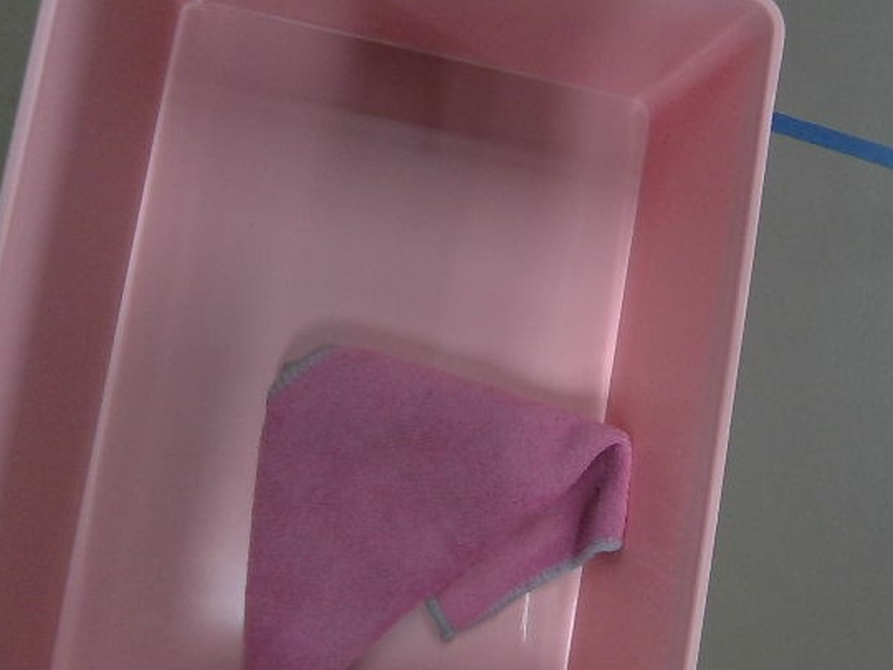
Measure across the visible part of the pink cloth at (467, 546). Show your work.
True size: about 14.5 cm
Opposite edges: (252, 524), (586, 559)
Size in the image = sqrt((586 - 252)^2 + (559 - 524)^2) = 336 px
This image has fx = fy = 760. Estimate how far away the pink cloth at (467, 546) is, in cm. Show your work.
Depth = focal length * true size / size in the image = 760 * 14.5 / 336 = 32.8 cm
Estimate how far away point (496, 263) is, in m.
0.360
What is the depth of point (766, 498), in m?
0.382
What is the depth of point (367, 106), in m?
0.351
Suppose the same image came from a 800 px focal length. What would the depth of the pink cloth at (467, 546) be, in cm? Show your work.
Depth = focal length * true size / size in the image = 800 * 14.5 / 336 = 34.5 cm
